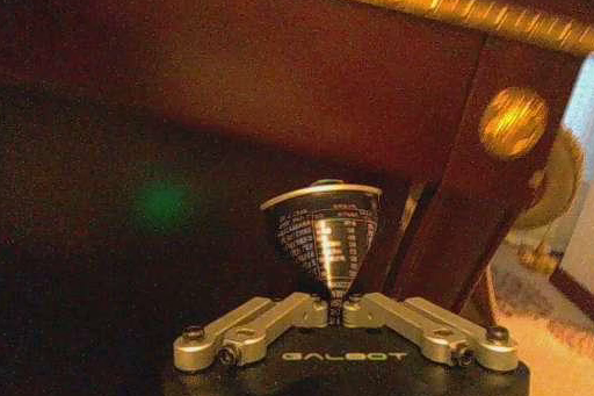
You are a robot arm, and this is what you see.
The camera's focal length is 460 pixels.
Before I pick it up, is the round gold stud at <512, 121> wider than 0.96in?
Yes
